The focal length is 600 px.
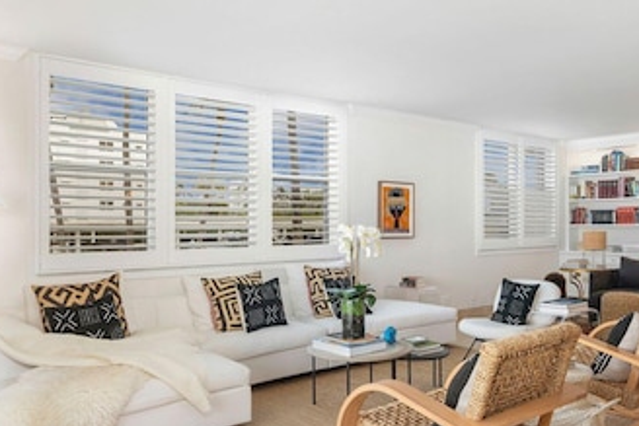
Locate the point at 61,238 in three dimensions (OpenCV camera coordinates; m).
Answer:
(-1.96, 0.20, 4.82)

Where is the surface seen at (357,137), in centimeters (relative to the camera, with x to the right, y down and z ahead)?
(44, -82, 653)

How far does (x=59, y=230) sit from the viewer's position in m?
4.81

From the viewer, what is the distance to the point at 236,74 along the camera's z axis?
531cm

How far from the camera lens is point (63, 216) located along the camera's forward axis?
190 inches

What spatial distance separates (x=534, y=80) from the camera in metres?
5.31

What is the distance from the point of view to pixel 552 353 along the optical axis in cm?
225

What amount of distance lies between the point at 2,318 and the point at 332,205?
3.27 meters

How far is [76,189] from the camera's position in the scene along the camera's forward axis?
4903 mm

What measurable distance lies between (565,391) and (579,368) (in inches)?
43.0

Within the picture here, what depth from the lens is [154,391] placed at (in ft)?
11.3

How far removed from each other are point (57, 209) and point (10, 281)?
62cm

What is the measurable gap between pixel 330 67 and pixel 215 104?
1224 millimetres

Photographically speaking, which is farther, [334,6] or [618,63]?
[618,63]

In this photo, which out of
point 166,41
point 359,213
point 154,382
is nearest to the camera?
point 154,382

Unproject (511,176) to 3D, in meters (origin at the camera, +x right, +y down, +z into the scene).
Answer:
(2.71, -0.52, 8.19)

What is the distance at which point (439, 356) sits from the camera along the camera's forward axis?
397 centimetres

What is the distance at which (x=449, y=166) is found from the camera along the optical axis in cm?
742

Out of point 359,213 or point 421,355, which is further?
point 359,213

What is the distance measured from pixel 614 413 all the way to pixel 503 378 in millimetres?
2127

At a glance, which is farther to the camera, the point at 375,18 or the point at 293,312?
the point at 293,312

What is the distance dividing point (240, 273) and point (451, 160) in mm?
3270

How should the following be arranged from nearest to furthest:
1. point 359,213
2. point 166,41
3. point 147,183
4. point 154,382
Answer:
1. point 154,382
2. point 166,41
3. point 147,183
4. point 359,213
